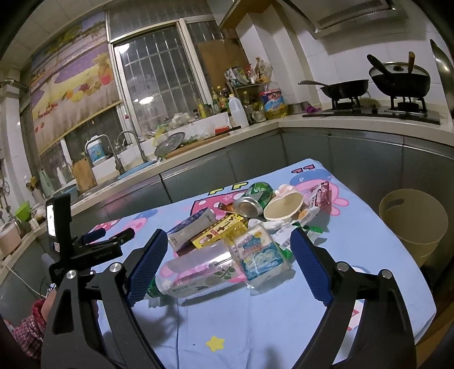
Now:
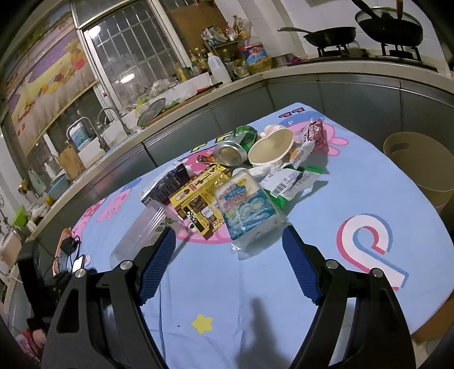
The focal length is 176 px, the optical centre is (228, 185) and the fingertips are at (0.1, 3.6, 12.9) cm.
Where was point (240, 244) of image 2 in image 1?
[254, 284]
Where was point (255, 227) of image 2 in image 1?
[266, 271]
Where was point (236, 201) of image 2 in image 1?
[252, 250]
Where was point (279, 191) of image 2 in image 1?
[286, 245]
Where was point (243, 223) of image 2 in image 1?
[257, 268]
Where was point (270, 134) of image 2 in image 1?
[284, 195]
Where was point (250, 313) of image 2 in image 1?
[256, 336]
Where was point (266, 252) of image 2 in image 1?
[273, 290]
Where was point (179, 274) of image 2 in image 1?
[199, 305]
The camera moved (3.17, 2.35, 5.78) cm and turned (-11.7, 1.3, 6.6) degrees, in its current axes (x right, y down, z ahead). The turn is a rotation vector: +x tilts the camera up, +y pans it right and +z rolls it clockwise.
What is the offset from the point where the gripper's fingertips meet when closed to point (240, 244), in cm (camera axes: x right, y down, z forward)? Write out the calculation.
Match in image 1: (254, 284)
Lens distortion: too large to triangulate
Estimated depth: about 20.0 cm
Right of the camera: about 1.5 cm
Down from the camera: about 7.0 cm
From the fingertips = (right, down, depth) - fingertips = (1.5, 7.0, 20.0) - (0.1, 3.6, 12.9) = (1.4, 3.4, 7.1) cm
Between the fingers? no
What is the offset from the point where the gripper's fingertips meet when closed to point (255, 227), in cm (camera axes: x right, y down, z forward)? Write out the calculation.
Match in image 1: (266, 271)
Lens distortion: too large to triangulate
Estimated depth: about 19.1 cm
Right of the camera = (x - centre x) * depth / focal length = (255 - 228) * 19.1 / 176 = 2.9 cm
Down from the camera = (y - centre y) * depth / focal length = (227 - 185) * 19.1 / 176 = 4.6 cm
From the fingertips = (right, down, depth) - fingertips = (2.9, 4.6, 19.1) - (0.1, 3.6, 12.9) = (2.8, 1.0, 6.2) cm
Between the fingers? no
